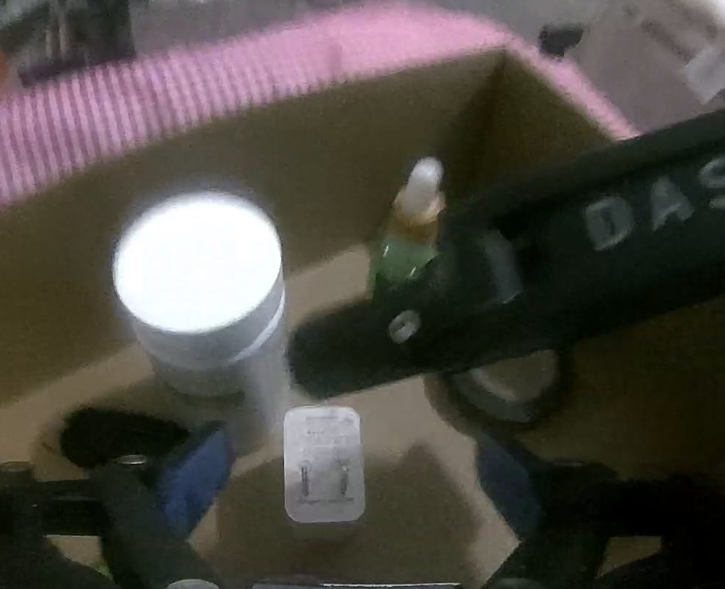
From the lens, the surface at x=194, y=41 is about 1.20 m away.
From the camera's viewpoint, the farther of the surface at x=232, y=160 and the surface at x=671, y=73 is the surface at x=671, y=73.
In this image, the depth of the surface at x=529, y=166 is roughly 0.27 m.
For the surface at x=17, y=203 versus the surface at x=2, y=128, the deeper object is the surface at x=2, y=128.
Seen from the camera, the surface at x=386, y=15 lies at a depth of 0.45 m.
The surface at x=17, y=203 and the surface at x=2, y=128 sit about 0.19 m from each other.
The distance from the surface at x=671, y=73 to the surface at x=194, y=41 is 1.06 m.
